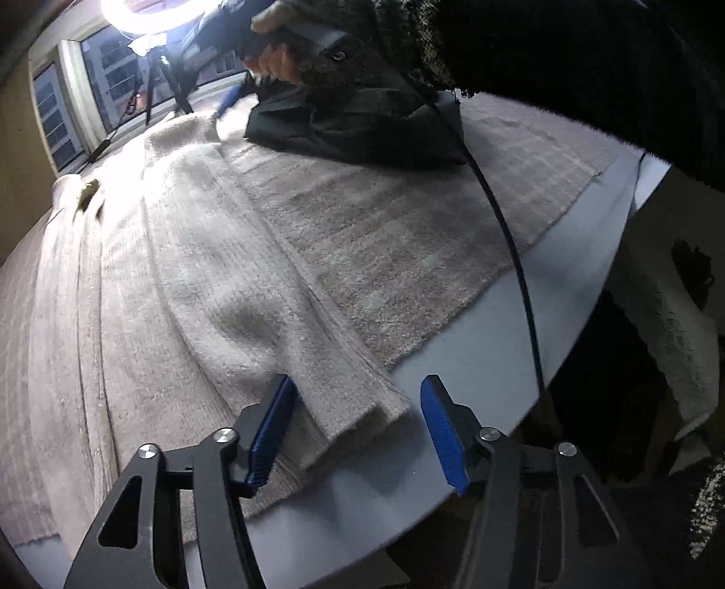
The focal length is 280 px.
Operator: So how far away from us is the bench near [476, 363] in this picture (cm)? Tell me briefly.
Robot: About 13.1 cm from the camera.
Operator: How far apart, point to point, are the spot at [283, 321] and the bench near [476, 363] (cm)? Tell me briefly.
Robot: I'd say 9.6 cm.
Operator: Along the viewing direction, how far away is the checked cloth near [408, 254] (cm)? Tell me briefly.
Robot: Roughly 16.3 cm.
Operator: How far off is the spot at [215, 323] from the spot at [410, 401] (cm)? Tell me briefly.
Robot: Roughly 9.7 cm in a straight line.
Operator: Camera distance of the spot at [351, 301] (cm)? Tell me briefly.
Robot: Roughly 14.6 cm from the viewpoint.
